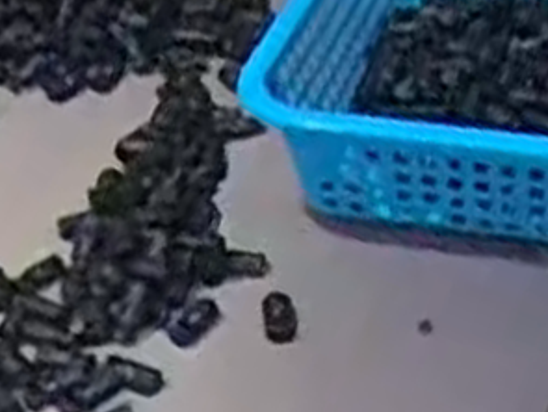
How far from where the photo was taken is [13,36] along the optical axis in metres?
0.90

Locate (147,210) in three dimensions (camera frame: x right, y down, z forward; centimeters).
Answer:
(-6.3, 0.3, 74.4)

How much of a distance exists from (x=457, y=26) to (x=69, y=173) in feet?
0.75

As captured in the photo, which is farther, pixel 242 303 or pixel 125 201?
pixel 125 201

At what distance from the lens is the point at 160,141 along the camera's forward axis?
79.9cm

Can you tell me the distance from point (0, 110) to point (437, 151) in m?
0.29

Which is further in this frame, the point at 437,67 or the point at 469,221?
the point at 437,67

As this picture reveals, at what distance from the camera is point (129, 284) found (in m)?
0.70

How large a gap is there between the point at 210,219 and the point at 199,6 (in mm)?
225

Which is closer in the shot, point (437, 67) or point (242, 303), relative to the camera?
point (242, 303)

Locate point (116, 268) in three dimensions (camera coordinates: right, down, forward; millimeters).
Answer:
(-75, 30, 708)

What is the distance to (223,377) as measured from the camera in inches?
25.80

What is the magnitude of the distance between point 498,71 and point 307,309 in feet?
0.63

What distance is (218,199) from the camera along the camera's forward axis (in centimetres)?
75.7

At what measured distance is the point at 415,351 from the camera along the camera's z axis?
0.67 meters

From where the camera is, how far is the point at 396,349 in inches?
26.36

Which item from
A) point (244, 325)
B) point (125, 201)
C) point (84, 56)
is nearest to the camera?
point (244, 325)

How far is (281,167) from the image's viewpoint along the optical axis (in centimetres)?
76.8

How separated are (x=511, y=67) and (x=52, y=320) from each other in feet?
0.93

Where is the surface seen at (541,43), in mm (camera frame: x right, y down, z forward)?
(147, -90, 792)

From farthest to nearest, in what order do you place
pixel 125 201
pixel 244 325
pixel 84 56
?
pixel 84 56 > pixel 125 201 > pixel 244 325

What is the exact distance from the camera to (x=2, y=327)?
69.2cm

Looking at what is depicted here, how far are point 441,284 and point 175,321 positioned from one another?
0.418ft
